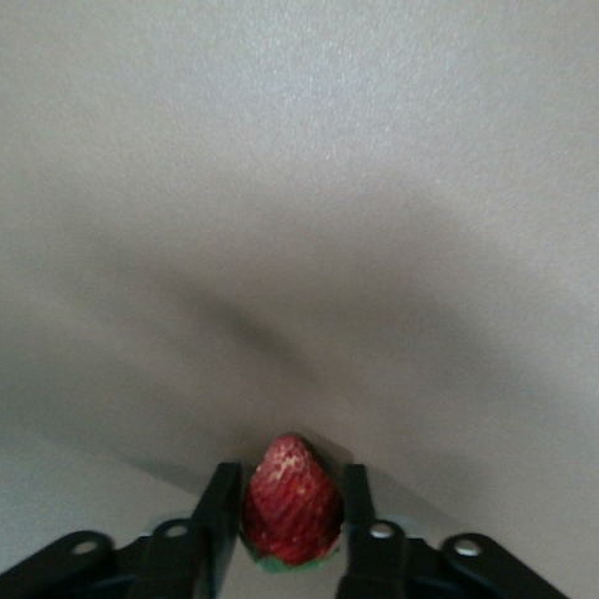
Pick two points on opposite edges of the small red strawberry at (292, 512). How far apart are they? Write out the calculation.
Physical size ≈ 3.7 cm
Edge pixels: (292, 434), (292, 569)
Size in pixels = 569 - 434 = 135 px
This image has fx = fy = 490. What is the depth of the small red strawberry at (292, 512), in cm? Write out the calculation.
Depth = focal length × physical size / size in pixels = 490 × 3.7 / 135 = 13.4 cm
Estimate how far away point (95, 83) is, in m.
0.13
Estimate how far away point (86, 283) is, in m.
0.14
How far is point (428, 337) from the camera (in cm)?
14.7
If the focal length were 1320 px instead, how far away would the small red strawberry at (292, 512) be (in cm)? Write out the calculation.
Depth = focal length × physical size / size in pixels = 1320 × 3.7 / 135 = 36.2 cm
